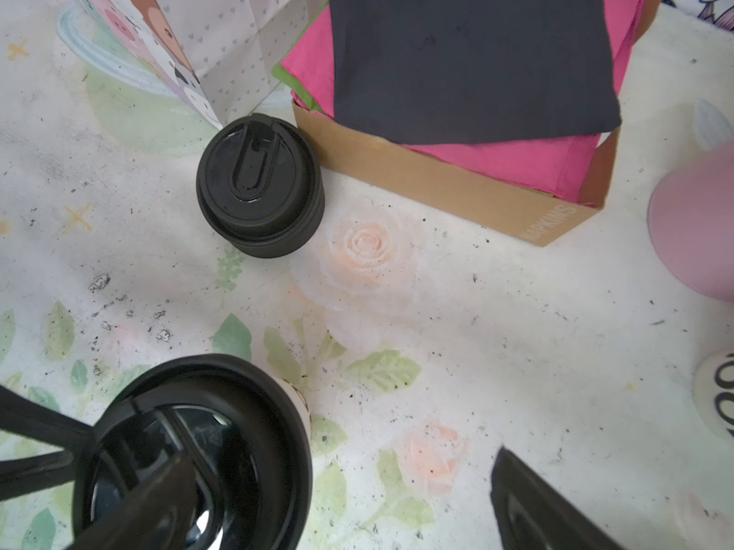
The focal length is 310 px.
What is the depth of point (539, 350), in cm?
22.5
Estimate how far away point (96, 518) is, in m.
0.111
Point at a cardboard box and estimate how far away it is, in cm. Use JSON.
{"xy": [517, 211], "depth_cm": 20.8}
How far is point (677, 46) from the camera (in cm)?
26.6
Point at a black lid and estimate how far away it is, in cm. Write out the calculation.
Pixel: (205, 407)
Edge pixels: (95, 439), (310, 463)
Size in pixels = sqrt((310 - 95)**2 + (463 - 439)**2) = 216 px
True size ~ 8.1 cm
Distance from the camera = focal length * true size / size in pixels = 310 * 8.1 / 216 = 11.6 cm
